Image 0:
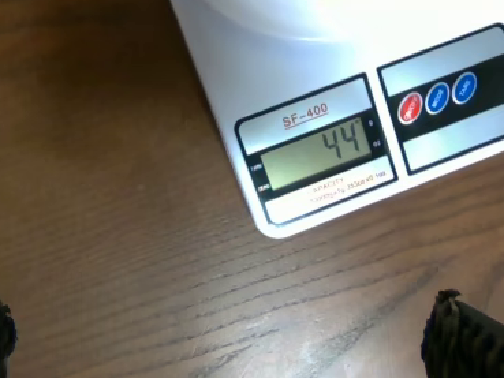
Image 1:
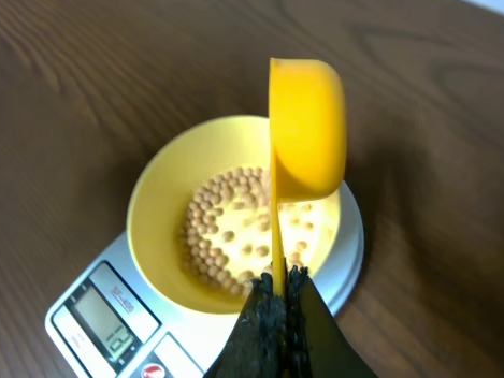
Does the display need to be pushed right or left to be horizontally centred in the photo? right
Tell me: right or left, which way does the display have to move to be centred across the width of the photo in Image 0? left
